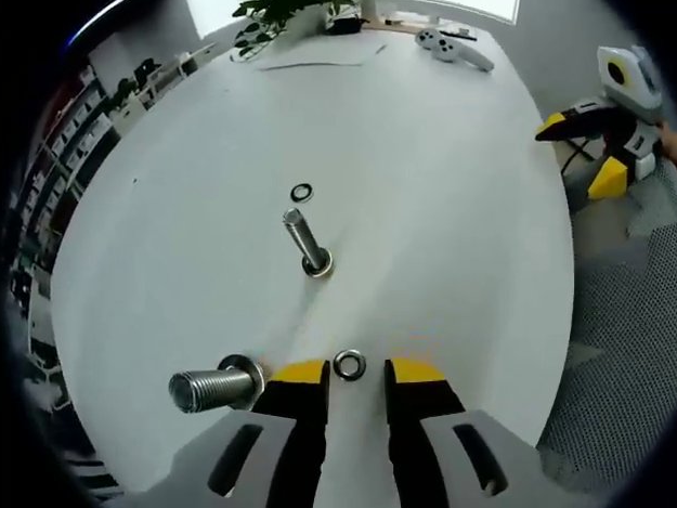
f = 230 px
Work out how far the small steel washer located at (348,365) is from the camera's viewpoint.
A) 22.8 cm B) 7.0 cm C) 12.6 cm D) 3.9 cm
C) 12.6 cm
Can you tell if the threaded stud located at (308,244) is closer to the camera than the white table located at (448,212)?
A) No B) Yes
B) Yes
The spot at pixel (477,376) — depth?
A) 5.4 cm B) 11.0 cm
B) 11.0 cm
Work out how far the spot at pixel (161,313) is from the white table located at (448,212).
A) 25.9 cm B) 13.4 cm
A) 25.9 cm
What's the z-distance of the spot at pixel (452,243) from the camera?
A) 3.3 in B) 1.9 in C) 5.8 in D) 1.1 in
C) 5.8 in
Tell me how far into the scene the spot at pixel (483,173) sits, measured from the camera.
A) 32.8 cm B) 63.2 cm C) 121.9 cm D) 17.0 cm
D) 17.0 cm
